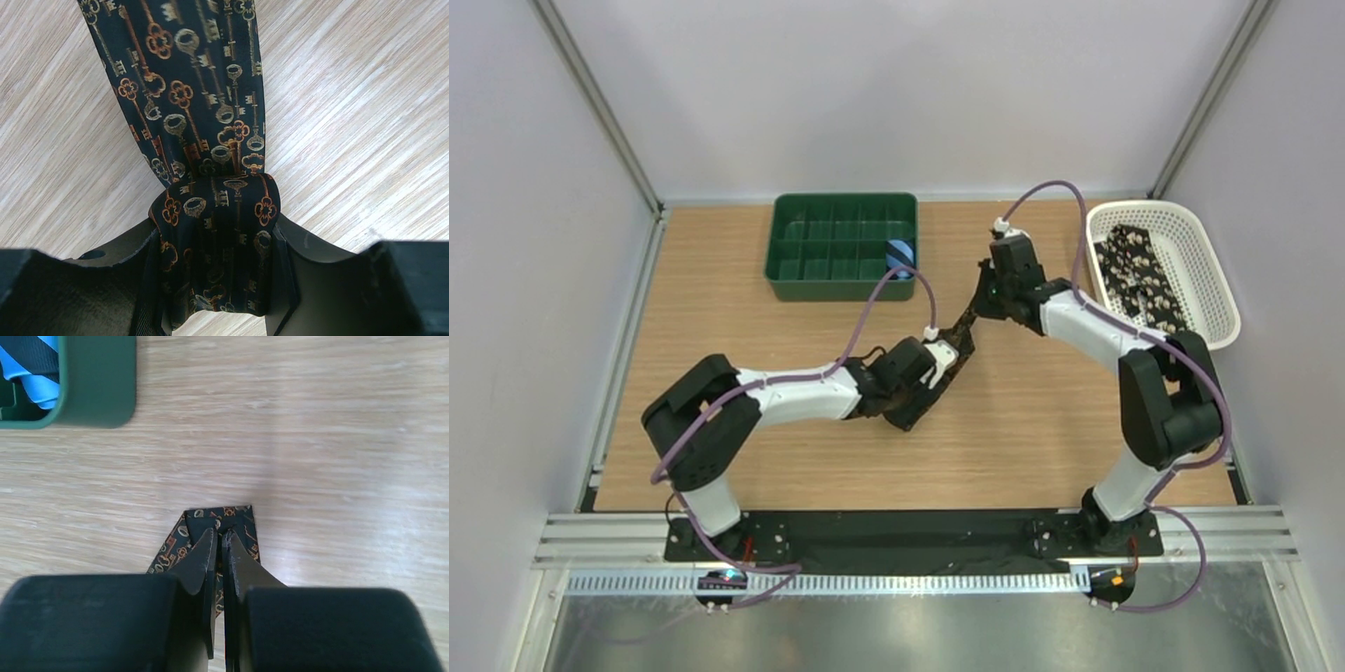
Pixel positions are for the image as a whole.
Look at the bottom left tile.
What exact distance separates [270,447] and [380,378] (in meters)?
0.085

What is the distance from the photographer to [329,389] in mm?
192

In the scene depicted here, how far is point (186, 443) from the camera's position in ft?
0.758

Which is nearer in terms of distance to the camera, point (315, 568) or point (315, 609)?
point (315, 609)

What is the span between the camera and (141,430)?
242mm

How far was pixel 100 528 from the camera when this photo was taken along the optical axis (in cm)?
27.2

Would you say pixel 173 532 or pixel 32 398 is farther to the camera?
pixel 173 532

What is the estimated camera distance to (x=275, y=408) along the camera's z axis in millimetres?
205

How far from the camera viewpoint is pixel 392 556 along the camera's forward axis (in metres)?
0.196

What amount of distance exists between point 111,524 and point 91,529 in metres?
0.026

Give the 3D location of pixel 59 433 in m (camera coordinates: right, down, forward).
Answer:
(-0.165, -0.070, 0.270)

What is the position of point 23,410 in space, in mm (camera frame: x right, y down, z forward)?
(-144, -67, 194)

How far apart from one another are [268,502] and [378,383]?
11.1 cm

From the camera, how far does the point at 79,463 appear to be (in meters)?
0.268

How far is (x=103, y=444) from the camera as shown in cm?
25.6

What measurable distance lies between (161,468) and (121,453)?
0.140ft

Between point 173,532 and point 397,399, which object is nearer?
point 397,399

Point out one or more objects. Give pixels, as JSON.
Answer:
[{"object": "tie", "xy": [210, 519]}]
